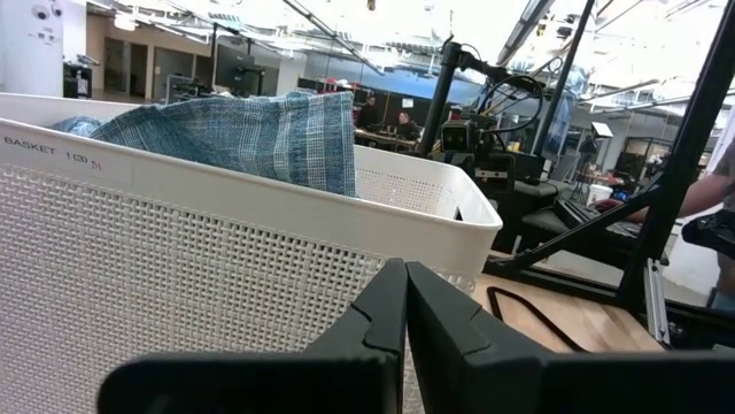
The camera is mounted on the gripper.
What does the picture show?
A black gripper faces a white basket with a blue plaid cloth over its rim, in a busy workshop with robot equipment and people in the background.
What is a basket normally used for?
It is normally used for storing or carrying things such as laundry.
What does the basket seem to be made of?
It seems to be made of white plastic.
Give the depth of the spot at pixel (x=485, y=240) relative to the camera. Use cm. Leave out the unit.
15.7
